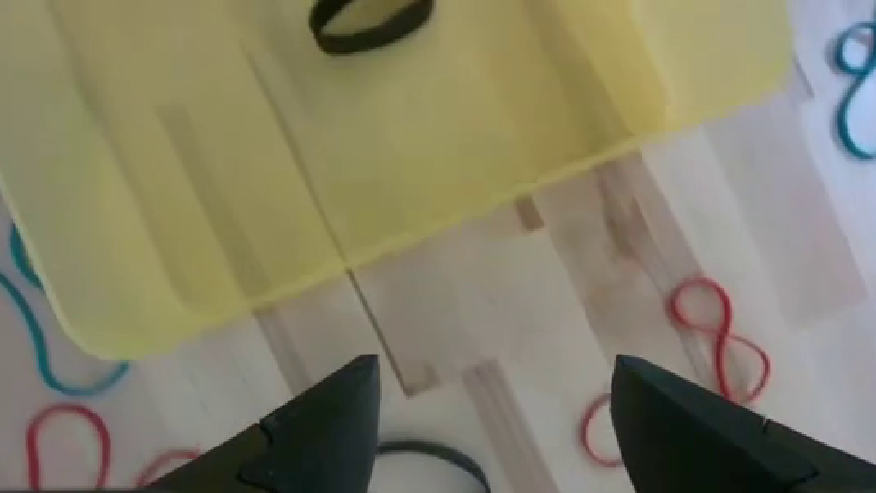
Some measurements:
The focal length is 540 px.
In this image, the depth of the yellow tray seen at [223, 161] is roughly 22.4 centimeters.
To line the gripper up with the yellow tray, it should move 10.9 centimeters to the left and 3.0 centimeters up.
